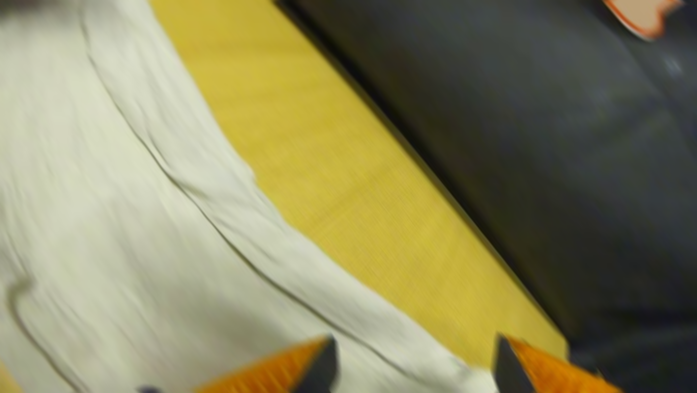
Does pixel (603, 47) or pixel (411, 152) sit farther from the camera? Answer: pixel (411, 152)
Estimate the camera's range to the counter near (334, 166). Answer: 34.1 cm
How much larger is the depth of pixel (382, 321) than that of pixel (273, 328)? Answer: 4.1 cm
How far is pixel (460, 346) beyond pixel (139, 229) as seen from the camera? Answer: 12.0 cm
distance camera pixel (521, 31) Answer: 28.3 cm
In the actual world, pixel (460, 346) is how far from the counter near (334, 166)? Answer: 24.6 cm
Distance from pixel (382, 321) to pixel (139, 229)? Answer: 18.1 cm
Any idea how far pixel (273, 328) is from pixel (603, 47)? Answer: 42.1 cm
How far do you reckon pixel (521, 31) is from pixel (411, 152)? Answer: 24.9 cm
